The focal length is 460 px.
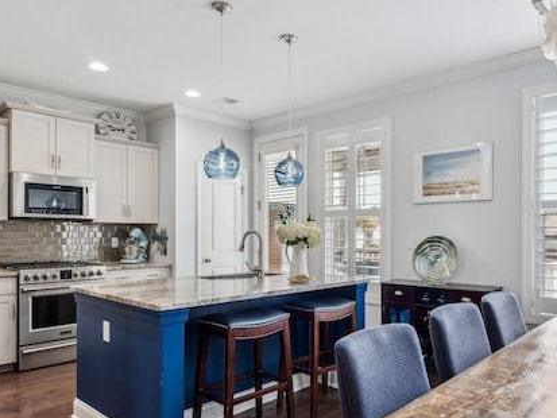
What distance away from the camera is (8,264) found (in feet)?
15.0

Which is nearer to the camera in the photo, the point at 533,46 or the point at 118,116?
the point at 533,46

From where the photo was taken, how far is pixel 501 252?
3.60 meters

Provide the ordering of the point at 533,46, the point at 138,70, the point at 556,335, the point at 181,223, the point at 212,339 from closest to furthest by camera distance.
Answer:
the point at 556,335 → the point at 212,339 → the point at 533,46 → the point at 138,70 → the point at 181,223

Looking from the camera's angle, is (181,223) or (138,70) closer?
(138,70)

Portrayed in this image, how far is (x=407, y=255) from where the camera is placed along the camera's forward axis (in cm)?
423

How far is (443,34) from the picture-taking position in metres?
3.29

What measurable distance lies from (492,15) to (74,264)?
4096 millimetres

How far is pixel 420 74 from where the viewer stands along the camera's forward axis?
409 cm

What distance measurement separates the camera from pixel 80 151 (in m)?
4.80

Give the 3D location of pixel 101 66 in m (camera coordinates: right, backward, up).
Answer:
(-1.49, -4.13, 1.20)

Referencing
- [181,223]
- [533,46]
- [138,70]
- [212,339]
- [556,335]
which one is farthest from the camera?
[181,223]

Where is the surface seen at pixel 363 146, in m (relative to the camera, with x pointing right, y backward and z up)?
(0.88, -4.70, 0.64)

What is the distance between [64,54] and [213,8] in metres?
1.54

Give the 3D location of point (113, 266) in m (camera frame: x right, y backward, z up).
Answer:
(-1.68, -4.89, -0.60)

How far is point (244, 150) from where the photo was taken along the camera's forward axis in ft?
19.5

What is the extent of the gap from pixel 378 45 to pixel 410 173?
1.28 metres

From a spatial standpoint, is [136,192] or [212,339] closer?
[212,339]

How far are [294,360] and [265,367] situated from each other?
24 centimetres

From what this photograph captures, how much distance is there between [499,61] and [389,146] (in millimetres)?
1217

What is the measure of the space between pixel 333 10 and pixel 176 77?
74.0 inches

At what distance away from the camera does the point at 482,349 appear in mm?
1825

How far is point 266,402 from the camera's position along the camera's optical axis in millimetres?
3212
